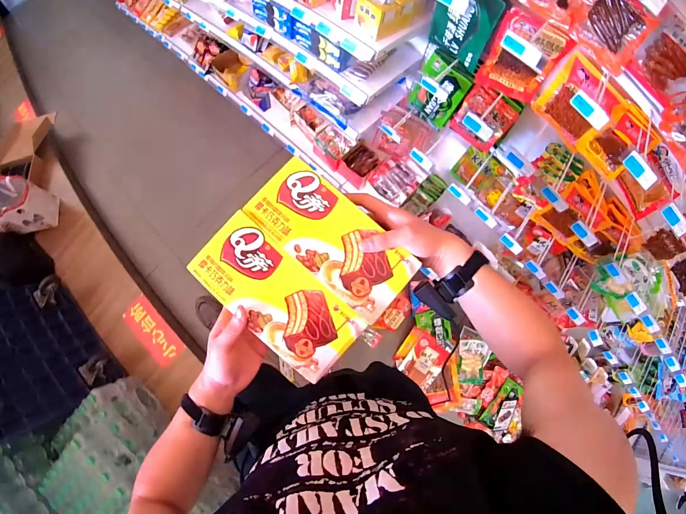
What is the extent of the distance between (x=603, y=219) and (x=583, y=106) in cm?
48.3

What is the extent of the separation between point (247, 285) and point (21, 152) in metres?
2.091

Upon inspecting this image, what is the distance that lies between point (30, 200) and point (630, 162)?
2.150m

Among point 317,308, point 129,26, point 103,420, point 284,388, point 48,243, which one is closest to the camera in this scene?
point 317,308

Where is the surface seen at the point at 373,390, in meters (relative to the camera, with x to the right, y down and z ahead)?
(0.073, 0.311, 0.773)

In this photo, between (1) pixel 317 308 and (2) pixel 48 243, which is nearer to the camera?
(1) pixel 317 308

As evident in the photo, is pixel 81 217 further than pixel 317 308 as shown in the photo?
Yes

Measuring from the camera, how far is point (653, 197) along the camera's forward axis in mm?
669

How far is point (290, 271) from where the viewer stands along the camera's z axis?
17.30 inches

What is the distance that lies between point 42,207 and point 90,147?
2.147 ft

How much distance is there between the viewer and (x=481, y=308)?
17.97 inches

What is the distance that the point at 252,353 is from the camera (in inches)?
18.35

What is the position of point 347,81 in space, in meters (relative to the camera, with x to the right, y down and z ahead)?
(0.019, -0.550, 1.003)

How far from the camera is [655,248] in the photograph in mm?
683

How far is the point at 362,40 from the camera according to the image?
78.6 centimetres

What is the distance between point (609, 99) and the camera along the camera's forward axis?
1.907 feet

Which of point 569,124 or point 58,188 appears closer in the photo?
point 569,124

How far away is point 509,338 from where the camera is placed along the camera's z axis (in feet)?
1.418

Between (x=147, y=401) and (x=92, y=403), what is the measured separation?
0.937 feet

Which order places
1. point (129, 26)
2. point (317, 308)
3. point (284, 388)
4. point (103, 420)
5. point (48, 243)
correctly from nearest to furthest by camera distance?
1. point (317, 308)
2. point (284, 388)
3. point (103, 420)
4. point (48, 243)
5. point (129, 26)

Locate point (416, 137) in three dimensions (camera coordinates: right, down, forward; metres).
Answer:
(0.275, -0.438, 1.223)

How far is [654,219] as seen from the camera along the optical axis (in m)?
0.752

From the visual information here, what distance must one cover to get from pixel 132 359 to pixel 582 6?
189.5 cm
